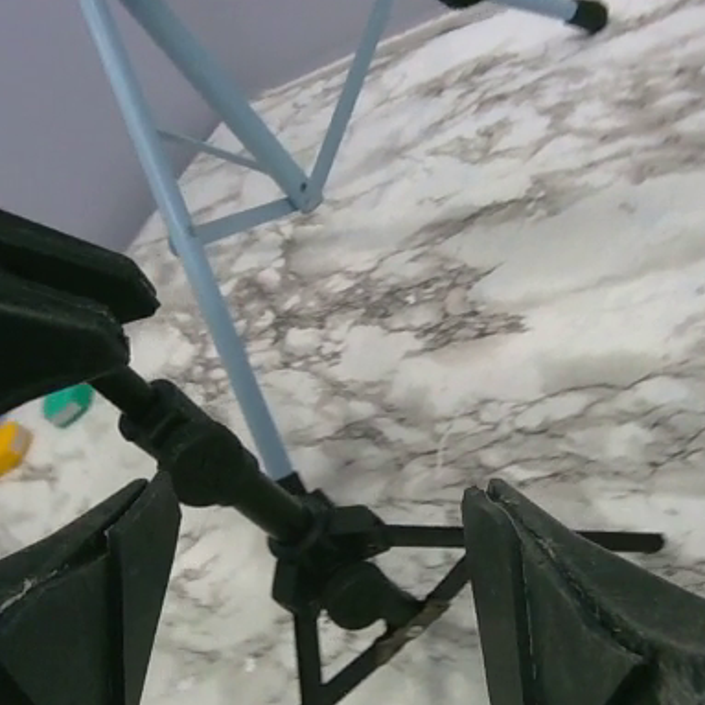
What's the horizontal offset of the small tripod at <343, 582> from the tool tip in this view (centimetres)? -> Something like 0.3 centimeters right.
Please report the distance between the lens and the small tripod at <343, 582>. (in centimetres) -> 22.3 centimeters, roughly.
